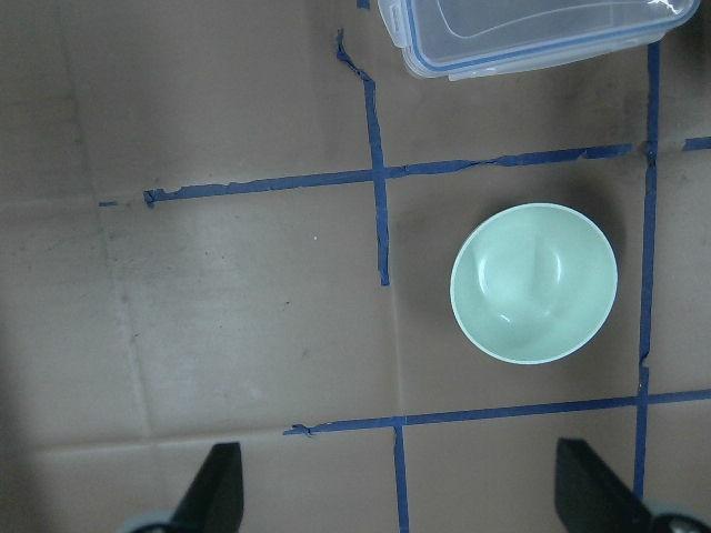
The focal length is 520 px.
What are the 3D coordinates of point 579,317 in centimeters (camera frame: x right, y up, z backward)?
(18.8, -4.3, -43.8)

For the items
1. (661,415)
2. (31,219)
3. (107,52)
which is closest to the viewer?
(107,52)

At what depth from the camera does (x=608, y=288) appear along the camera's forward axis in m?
0.418

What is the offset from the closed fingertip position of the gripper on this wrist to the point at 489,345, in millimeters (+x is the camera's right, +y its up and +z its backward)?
(98, -9, -271)

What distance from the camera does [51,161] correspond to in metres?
0.447

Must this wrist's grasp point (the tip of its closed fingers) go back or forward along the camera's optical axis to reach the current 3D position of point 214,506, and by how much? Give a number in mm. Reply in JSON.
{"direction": "back", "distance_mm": 42}

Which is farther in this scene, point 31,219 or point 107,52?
point 31,219

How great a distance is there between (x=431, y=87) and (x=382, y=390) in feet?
0.912

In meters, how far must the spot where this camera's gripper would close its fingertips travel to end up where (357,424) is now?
0.355

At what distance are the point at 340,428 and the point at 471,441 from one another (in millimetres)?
129

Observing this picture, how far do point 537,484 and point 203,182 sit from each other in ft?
1.421

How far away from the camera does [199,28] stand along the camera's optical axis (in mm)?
423

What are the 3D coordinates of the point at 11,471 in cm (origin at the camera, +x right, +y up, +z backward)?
(-34.8, -20.6, -51.6)

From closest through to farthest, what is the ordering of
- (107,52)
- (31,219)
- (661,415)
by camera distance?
(107,52) → (31,219) → (661,415)

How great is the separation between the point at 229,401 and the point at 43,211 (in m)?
0.240

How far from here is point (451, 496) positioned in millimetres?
520

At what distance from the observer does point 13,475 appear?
517mm

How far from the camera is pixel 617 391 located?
0.493 m

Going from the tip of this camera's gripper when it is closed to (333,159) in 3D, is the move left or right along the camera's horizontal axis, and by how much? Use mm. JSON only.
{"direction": "left", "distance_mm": 32}

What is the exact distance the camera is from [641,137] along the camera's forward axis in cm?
44.0

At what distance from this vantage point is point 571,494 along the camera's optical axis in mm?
134

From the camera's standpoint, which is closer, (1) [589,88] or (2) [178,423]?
(1) [589,88]

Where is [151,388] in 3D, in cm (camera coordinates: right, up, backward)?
(-19.7, -11.6, -49.4)

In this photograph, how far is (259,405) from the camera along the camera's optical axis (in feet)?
1.634

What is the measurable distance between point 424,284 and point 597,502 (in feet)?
1.157

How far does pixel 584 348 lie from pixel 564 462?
37.9 cm

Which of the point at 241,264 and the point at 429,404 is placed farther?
the point at 429,404
